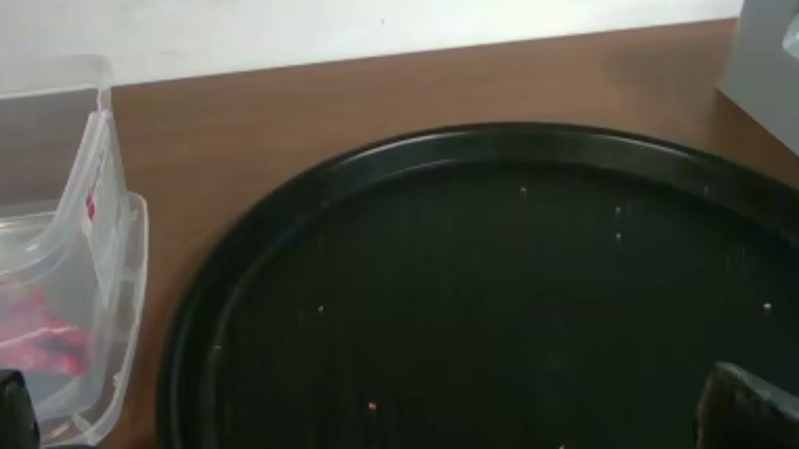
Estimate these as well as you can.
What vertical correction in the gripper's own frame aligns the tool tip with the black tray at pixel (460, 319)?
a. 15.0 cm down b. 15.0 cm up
a. 15.0 cm down
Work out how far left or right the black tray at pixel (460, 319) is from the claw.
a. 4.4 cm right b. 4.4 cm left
a. 4.4 cm right
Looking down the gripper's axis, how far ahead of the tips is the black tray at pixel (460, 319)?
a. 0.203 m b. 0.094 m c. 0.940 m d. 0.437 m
a. 0.203 m
